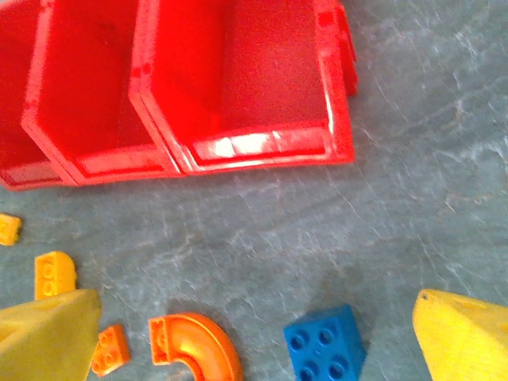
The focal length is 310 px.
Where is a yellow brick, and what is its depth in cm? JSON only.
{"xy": [55, 271], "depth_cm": 28.9}
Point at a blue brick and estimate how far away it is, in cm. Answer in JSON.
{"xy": [323, 340], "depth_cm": 15.8}
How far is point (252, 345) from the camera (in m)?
0.216
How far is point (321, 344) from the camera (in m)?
0.156
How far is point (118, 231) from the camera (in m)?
0.292
